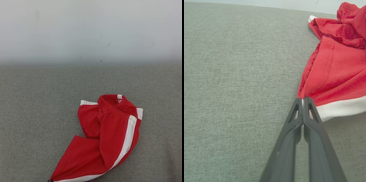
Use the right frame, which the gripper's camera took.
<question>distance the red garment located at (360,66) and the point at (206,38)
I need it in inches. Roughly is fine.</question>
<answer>9 inches</answer>
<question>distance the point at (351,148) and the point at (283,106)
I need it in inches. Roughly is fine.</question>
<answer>3 inches</answer>
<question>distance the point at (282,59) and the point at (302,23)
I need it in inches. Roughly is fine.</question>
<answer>6 inches</answer>
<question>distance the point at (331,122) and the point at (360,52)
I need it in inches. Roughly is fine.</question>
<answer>5 inches</answer>
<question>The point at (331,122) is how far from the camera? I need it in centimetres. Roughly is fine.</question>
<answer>15 centimetres</answer>
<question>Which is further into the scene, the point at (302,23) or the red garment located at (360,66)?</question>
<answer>The point at (302,23)</answer>
